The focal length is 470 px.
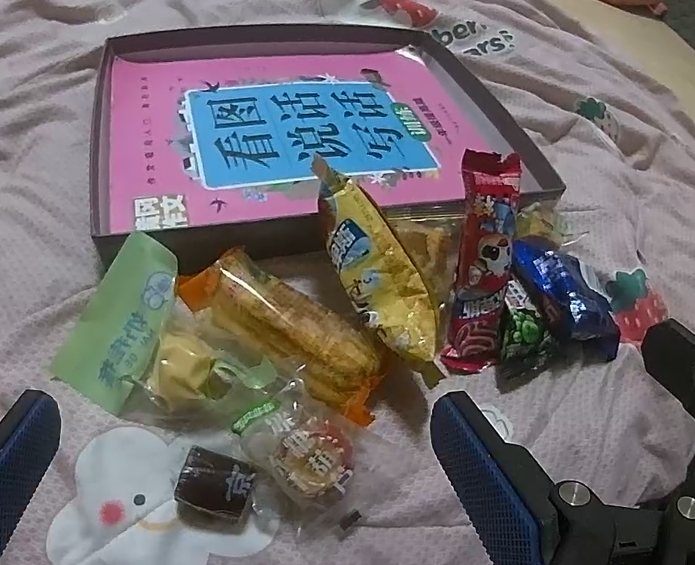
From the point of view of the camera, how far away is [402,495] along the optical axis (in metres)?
0.194

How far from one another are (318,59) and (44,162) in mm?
255

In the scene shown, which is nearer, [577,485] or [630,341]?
[577,485]

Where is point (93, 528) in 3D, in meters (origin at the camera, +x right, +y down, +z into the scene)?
(-0.098, 0.104, 0.151)

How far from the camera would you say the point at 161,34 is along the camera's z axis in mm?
327

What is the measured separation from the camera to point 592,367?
0.823 ft

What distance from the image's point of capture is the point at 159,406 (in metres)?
0.185

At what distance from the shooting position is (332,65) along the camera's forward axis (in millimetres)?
388

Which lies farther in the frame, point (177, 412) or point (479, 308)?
point (479, 308)

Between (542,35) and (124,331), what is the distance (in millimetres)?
596

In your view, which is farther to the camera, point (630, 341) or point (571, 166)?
point (571, 166)

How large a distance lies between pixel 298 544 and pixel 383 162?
24.4cm

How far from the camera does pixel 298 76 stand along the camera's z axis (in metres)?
0.364

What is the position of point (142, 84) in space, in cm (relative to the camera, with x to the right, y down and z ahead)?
(-15.7, -15.8, 31.7)

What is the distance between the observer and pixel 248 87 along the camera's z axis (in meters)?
0.342

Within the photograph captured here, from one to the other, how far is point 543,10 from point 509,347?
57.9 cm

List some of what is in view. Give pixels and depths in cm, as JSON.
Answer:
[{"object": "glossy yellow pouch", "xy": [381, 280], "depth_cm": 20.9}, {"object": "pale green sachet", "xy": [118, 325], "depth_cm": 18.7}, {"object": "small dark square candy", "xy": [216, 495], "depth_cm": 16.3}]

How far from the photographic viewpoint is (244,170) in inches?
11.22
